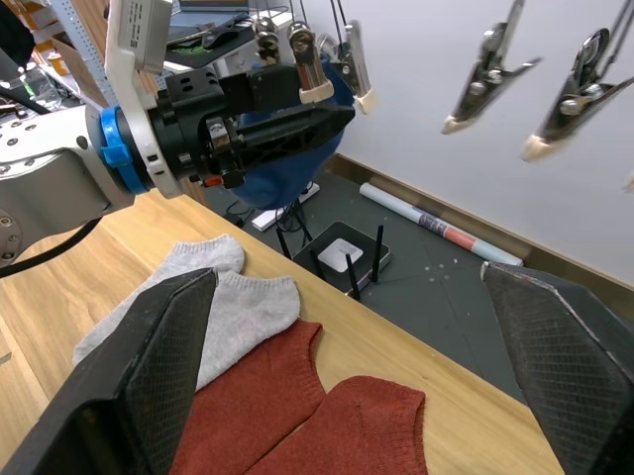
Give the depth of the spot at pixel x=313, y=362 relative to the camera.
Roughly 329 mm from the viewpoint.
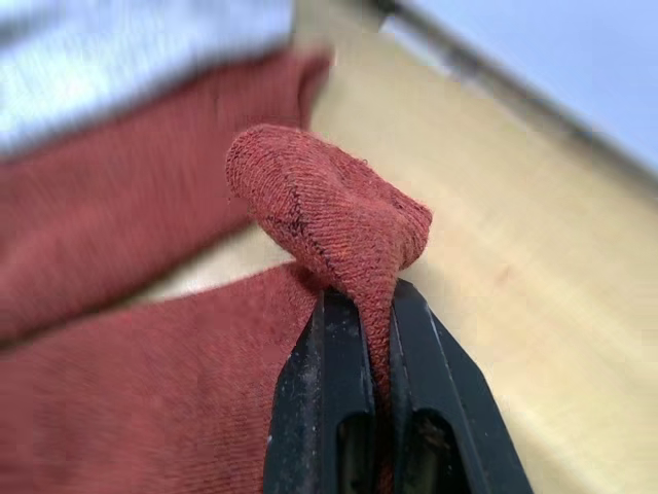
Give the depth of the spot at pixel x=116, y=371 relative to the camera.
Roughly 104 mm from the viewpoint.
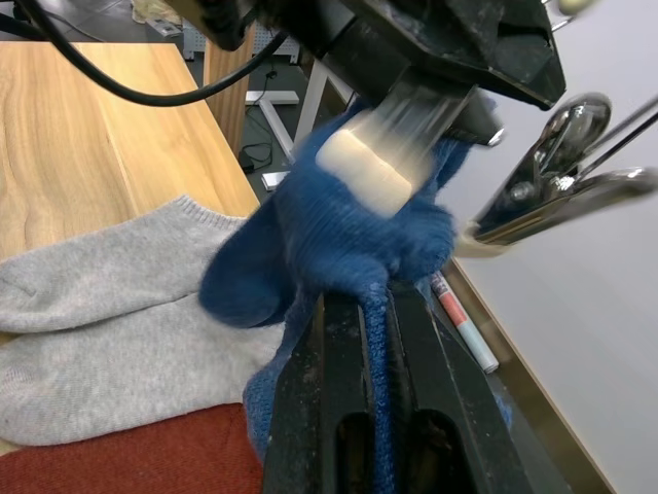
Give the depth of the spot at pixel x=248, y=201 relative to the camera.
Roughly 375 mm from the viewpoint.
